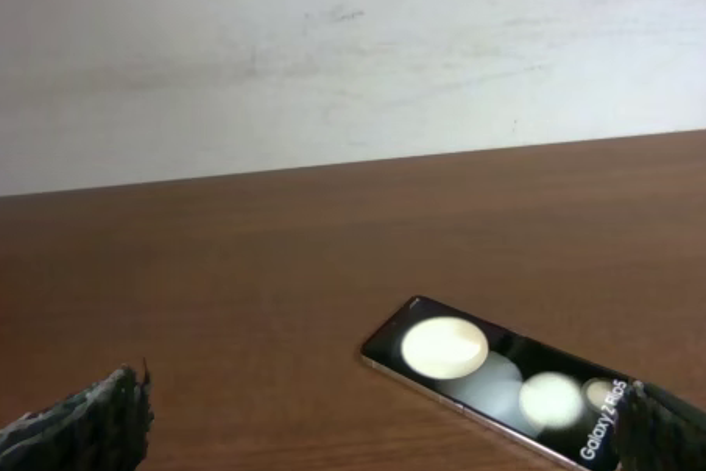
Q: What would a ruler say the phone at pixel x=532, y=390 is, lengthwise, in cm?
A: 15.8 cm
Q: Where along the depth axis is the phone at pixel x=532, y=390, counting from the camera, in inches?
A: 11.8 in
